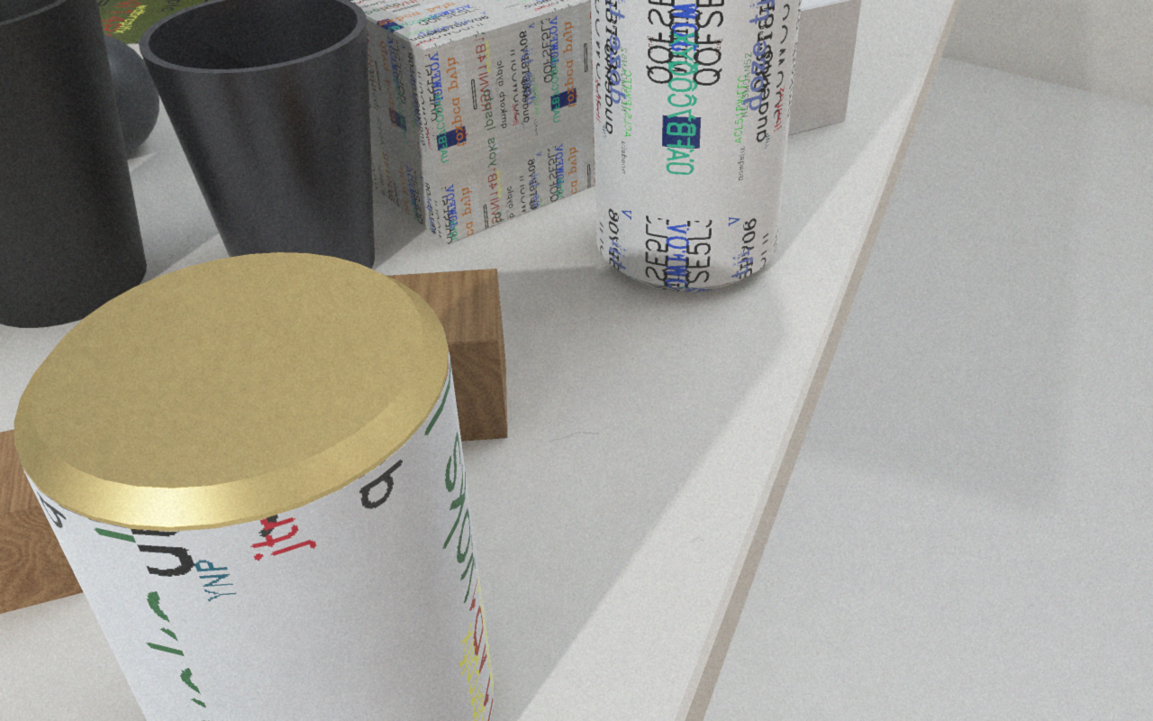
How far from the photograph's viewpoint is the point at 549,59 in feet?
1.33

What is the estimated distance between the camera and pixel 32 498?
0.868 feet

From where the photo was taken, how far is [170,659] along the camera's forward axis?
178 mm

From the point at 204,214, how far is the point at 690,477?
0.827 feet

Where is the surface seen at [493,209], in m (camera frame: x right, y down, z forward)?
(-0.034, -0.061, 0.424)

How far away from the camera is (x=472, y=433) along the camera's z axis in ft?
1.06

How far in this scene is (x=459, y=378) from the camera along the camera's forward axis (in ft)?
1.02

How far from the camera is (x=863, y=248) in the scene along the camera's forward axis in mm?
418

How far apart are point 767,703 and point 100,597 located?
49.66 inches

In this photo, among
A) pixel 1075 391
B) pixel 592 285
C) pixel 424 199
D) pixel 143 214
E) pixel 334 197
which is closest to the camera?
pixel 334 197

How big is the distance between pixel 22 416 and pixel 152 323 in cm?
2.8

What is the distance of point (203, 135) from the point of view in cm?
34.2

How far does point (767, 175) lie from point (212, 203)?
0.19 metres

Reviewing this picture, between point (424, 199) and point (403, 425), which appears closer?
point (403, 425)

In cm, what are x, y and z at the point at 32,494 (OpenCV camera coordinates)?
(-13.8, 3.4, 26.6)

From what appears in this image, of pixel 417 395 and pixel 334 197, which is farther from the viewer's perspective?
pixel 334 197

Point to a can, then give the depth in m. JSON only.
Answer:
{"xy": [267, 494], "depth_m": 0.158}

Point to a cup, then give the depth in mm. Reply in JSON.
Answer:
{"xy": [273, 121], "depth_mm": 337}

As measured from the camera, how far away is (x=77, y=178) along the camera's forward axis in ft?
1.17
